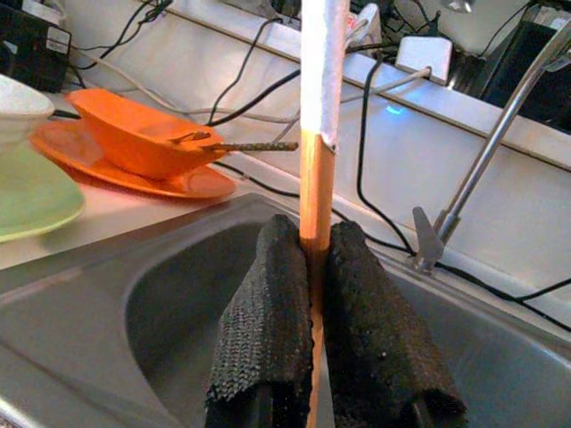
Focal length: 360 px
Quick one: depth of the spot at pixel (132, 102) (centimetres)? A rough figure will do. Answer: Close to 47 centimetres.
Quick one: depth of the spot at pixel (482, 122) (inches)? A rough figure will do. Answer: Somewhere near 18 inches.
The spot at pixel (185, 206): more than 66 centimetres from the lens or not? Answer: No.
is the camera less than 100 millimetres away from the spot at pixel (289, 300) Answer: Yes.
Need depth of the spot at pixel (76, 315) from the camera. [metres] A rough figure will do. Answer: 0.18 metres, roughly.
